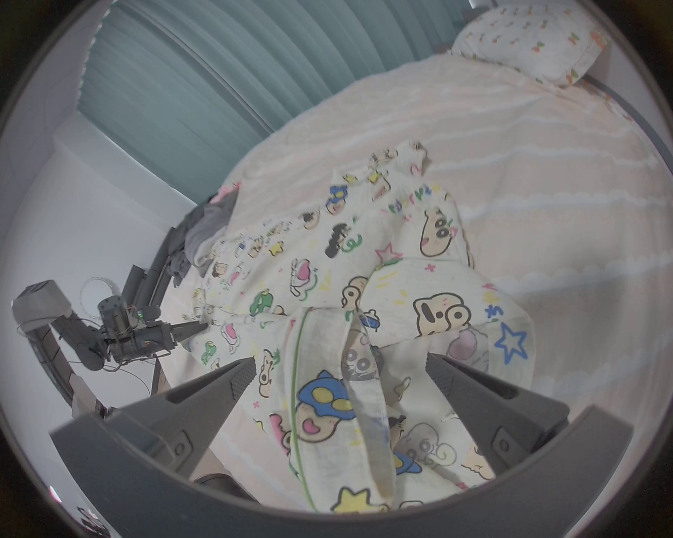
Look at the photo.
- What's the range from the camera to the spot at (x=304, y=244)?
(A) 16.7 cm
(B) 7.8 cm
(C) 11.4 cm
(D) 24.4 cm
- D
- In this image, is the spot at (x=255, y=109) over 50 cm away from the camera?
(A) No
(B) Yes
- B
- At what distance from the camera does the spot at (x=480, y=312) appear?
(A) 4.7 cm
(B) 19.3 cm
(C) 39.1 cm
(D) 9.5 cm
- D
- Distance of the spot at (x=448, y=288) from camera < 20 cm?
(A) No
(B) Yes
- B
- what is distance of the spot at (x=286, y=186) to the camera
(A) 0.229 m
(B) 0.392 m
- B
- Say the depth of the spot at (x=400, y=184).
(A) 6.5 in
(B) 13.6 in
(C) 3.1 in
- A
